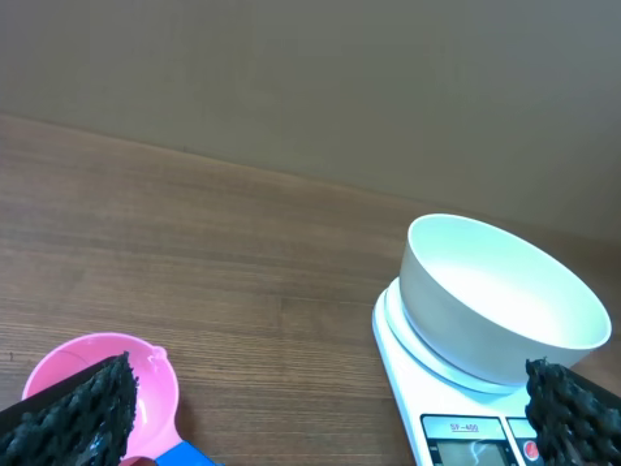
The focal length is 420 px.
(1) Tell me how much farther the gripper must advance to line up with the scale @ column 462, row 411.
Solution: 145mm
(2) Where does the scoop @ column 155, row 441 sit, left or right, with respect to the gripper?
Solution: left
(3) Could you tell me the side and height adjustment to line the gripper up with the scale @ column 462, row 411?
Solution: 88mm to the right; 177mm down
(4) Compute the distance along the gripper's forward axis from the finger tips to the scoop @ column 155, row 441.
Solution: 77mm
